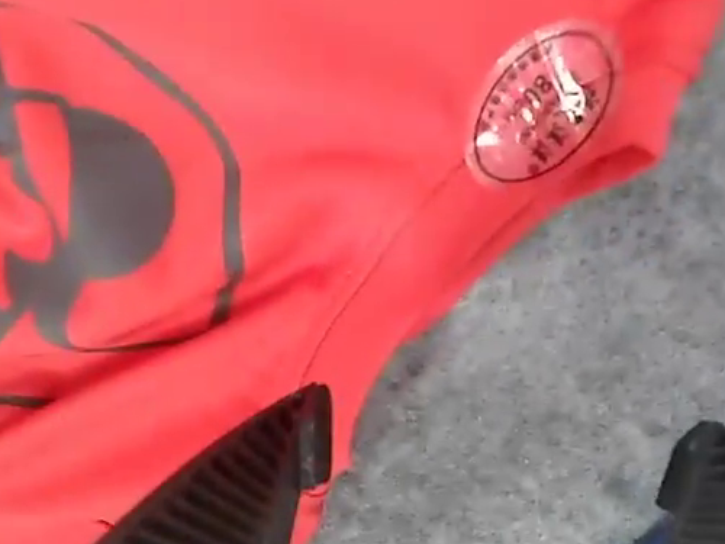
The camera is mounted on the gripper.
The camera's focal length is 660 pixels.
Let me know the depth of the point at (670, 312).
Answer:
Approximately 16.7 centimetres.
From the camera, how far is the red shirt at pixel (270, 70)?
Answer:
Approximately 13.9 centimetres.
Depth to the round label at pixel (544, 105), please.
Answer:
Approximately 14.6 centimetres.
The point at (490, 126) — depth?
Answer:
Approximately 14.5 centimetres.
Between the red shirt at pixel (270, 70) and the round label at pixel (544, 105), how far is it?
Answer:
Approximately 6.0 centimetres.
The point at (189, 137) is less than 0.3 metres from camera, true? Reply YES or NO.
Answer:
YES.
